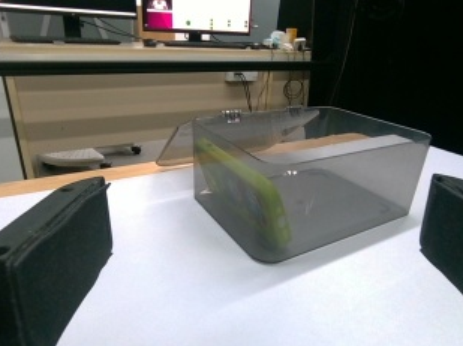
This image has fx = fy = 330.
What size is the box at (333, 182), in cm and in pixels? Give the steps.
True size ~ 25.7 cm
Edge pixels: (194, 189), (418, 179)
Size in pixels = sqrt((418 - 194)**2 + (189 - 179)**2) = 224 px
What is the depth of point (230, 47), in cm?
176.6
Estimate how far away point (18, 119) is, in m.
1.242
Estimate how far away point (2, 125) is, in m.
1.209
